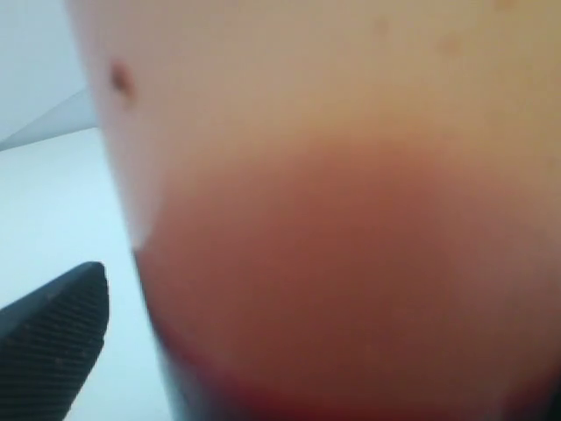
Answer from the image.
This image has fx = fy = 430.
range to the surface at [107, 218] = 9.3 inches.
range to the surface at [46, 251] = 8.3 inches.
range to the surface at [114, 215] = 9.4 inches.
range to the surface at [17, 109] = 12.1 inches.
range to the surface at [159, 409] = 5.5 inches.
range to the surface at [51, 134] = 13.0 inches.
